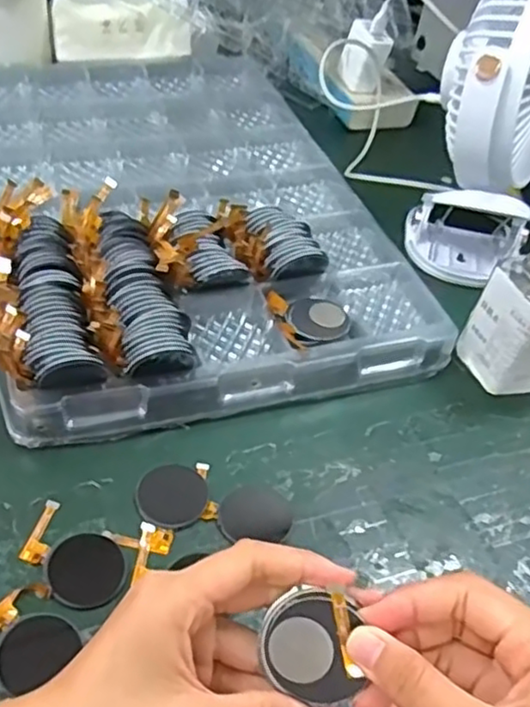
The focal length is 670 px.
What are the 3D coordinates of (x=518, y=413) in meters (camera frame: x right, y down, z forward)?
(0.170, 0.042, 0.463)

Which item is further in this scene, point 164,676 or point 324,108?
point 324,108

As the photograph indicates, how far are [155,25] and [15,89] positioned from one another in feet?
0.502

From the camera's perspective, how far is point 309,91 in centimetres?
69.3

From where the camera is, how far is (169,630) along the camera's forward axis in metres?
0.233

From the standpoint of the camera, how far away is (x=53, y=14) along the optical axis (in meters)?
0.654

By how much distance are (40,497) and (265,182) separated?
340 mm

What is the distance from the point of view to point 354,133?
71.3cm

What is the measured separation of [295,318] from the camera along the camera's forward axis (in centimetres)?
46.3

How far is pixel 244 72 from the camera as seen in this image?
73.6 centimetres

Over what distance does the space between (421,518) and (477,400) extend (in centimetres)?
11.2

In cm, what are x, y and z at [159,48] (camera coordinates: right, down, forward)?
(-10.9, -30.8, 69.6)

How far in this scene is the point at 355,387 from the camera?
0.449 metres

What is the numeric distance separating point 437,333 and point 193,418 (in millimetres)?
179

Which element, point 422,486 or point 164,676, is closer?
point 164,676

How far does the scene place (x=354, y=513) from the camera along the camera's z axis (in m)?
0.386

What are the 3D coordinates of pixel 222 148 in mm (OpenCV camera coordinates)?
(-40, -187, 625)

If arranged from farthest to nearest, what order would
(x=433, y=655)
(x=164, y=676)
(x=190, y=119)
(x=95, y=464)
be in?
(x=190, y=119) → (x=95, y=464) → (x=433, y=655) → (x=164, y=676)

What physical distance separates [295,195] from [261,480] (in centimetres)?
29.3

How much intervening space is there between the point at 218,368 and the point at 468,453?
16.8 cm

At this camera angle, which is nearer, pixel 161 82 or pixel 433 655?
pixel 433 655

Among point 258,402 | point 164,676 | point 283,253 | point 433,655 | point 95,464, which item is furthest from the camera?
point 283,253

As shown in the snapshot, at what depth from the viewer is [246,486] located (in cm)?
38.6
